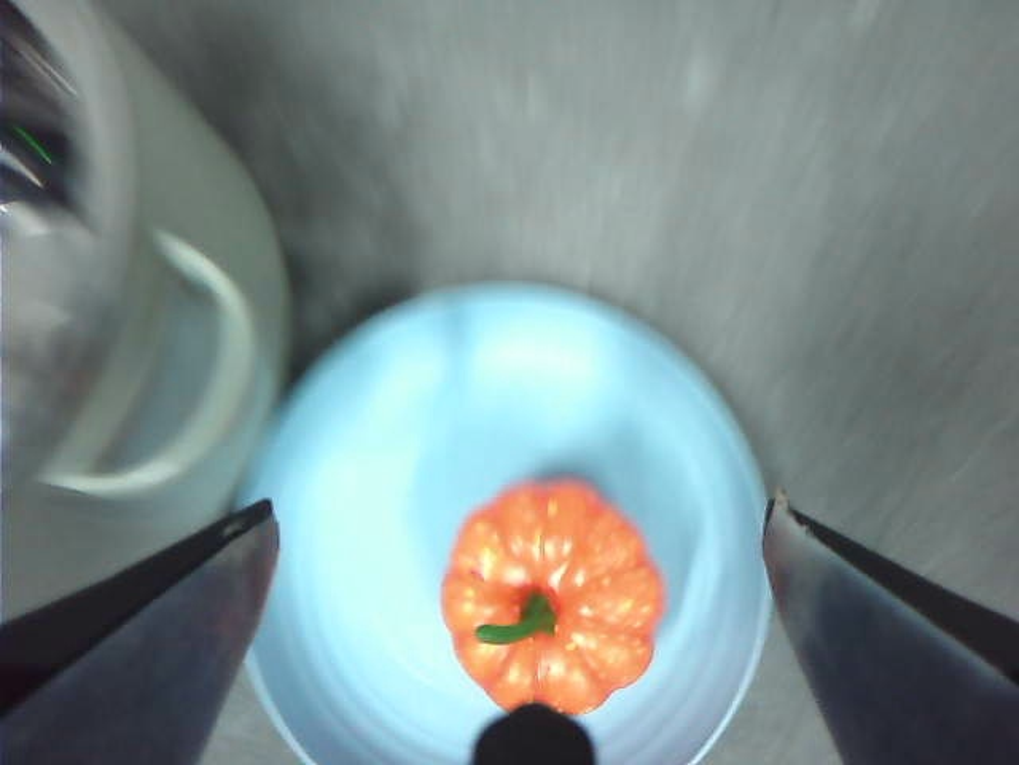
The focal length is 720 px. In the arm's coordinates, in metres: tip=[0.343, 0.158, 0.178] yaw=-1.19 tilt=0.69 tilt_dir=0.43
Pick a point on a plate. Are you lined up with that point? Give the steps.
Plate: pixel (368, 528)
Where the gripper would land if lowered straight down: (530, 561)
Gap right in the image ≈ -0.067 m
Gap up in the image ≈ 0.016 m
Image right, in the arm's axes = (cos(yaw), sin(yaw)) = (cos(-1.19), sin(-1.19)) = (0.372, -0.928)
Image up, in the arm's axes = (-sin(yaw), cos(yaw)) = (0.928, 0.372)
Move = gap right × image right + gap up × image up = -0.067 × (0.372, -0.928) + 0.016 × (0.928, 0.372) = (-0.010, 0.068) m
Goal = tip + move = (0.343, 0.158) + (-0.010, 0.068) = (0.333, 0.226) m
Length of the move = √((-0.010)² + 0.068²) = 0.069 m
Lined up (within 0.02 m)? 0.069 ≥ 0.02, so no
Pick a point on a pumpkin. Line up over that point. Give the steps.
Pumpkin: pixel (550, 612)
Where the gripper would land if lowered straight down: (530, 561)
Gap right in the image ≈ 0.007 m
Gap up in the image ≈ -0.016 m
Image right, in the arm's axes = (cos(yaw), sin(yaw)) = (cos(-1.19), sin(-1.19)) = (0.372, -0.928)
Image up, in the arm's axes = (-sin(yaw), cos(yaw)) = (0.928, 0.372)
Move = gap right × image right + gap up × image up = 0.007 × (0.372, -0.928) + (-0.016) × (0.928, 0.372) = (-0.012, -0.012) m
Goal = tip + move = (0.343, 0.158) + (-0.012, -0.012) = (0.331, 0.146) m
Length of the move = √((-0.012)² + (-0.012)²) = 0.017 m
Lined up to begin with (within 0.02 m)? 0.017 < 0.02, so yes
